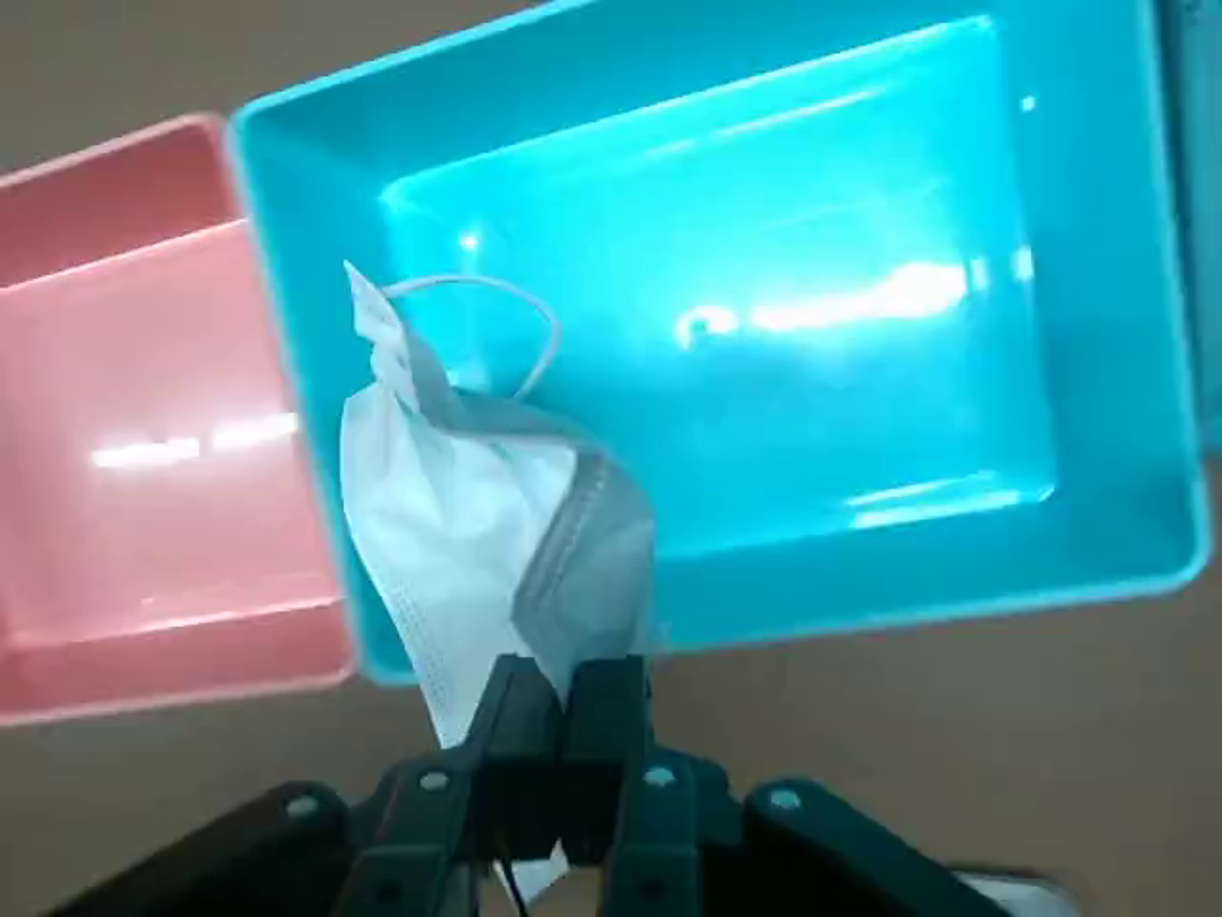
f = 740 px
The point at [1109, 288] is 5.8 cm above the table.
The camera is 37.5 cm above the table.
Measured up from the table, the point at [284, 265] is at 9.8 cm.
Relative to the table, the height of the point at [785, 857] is 28.9 cm.
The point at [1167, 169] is 9.6 cm above the table.
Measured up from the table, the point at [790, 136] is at 0.0 cm.
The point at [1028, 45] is 1.9 cm above the table.
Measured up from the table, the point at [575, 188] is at 0.0 cm.
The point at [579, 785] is 27.6 cm above the table.
